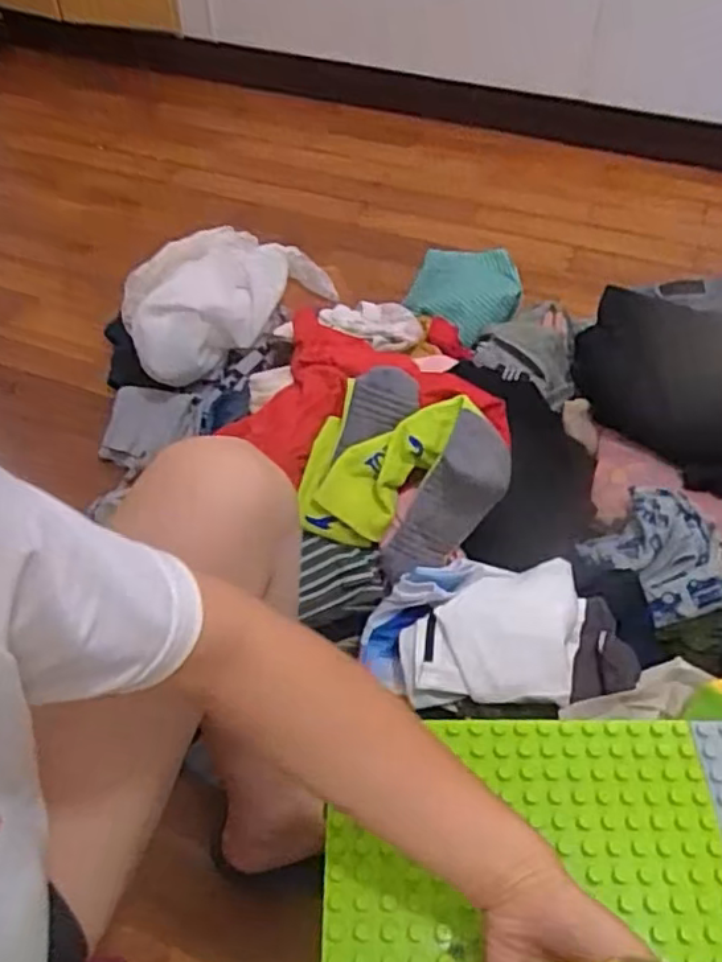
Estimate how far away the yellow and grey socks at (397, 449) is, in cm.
83.6
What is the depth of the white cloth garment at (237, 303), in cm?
112.7
